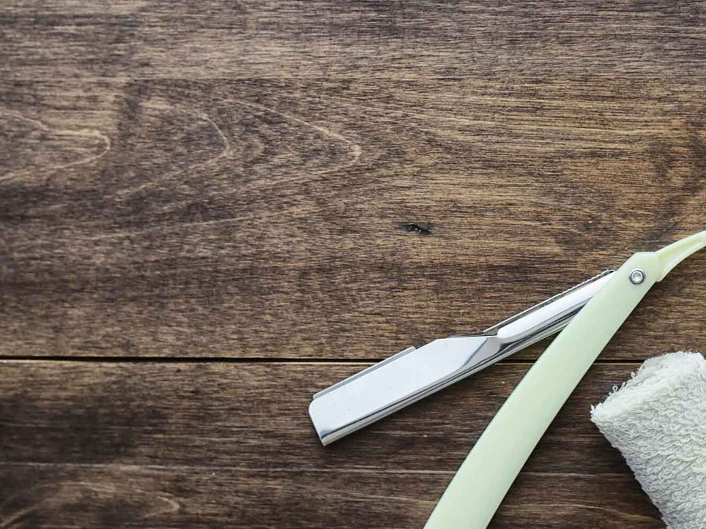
The distance from the camera to the silver razor blade is 268 millimetres.
The width of the silver razor blade is 15 millimetres.
End to end, the silver razor blade spans about 110 millimetres.
